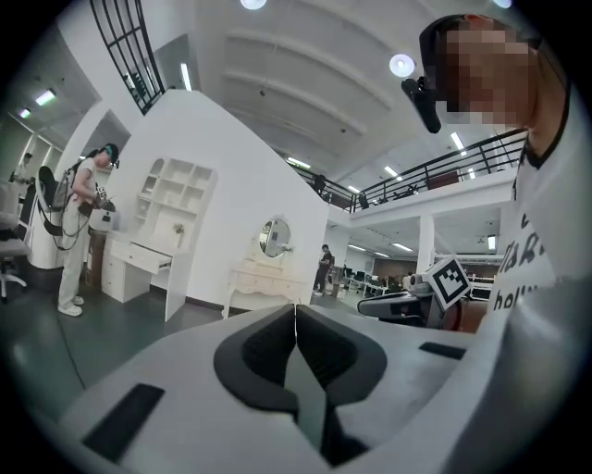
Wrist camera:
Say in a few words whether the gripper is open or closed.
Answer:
Closed, with tips together
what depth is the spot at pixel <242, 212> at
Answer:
~1.9 meters
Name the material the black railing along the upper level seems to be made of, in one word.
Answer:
Metal
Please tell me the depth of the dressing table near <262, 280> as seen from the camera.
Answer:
~1.6 meters
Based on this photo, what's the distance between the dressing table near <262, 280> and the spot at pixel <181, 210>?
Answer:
~1.4 meters
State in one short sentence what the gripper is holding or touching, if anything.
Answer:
The gripper doesn't appear to be holding anything.
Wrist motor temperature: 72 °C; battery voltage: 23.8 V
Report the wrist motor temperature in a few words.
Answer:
72 °C
